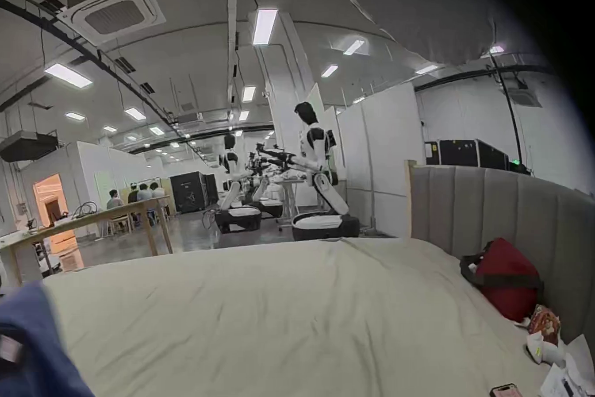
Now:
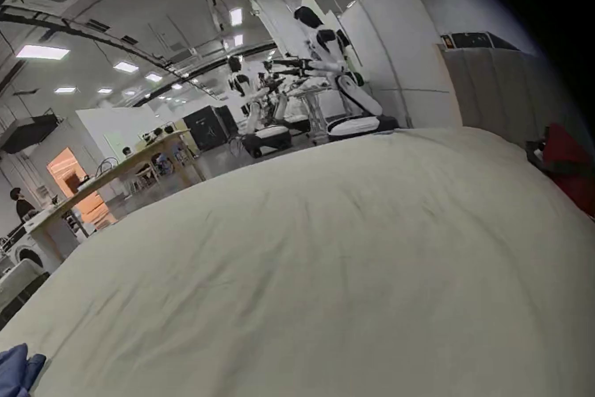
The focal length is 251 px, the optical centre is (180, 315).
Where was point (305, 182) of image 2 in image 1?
[234, 283]
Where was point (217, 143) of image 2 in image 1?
[194, 208]
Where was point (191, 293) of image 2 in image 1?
[113, 361]
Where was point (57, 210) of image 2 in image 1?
[32, 237]
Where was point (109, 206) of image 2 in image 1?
[79, 242]
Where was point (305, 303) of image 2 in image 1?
[182, 387]
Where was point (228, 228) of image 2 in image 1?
[158, 312]
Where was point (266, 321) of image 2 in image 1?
[153, 393]
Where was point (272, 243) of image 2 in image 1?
[182, 335]
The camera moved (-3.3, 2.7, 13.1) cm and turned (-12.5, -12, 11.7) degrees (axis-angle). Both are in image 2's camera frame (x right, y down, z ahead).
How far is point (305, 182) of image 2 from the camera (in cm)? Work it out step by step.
Match in image 1: (234, 283)
Lens distortion: too large to triangulate
Estimated depth ≈ 47.1 cm
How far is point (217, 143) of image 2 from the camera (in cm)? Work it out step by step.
Match in image 1: (194, 208)
Lens distortion: too large to triangulate
Estimated depth ≈ 643.3 cm
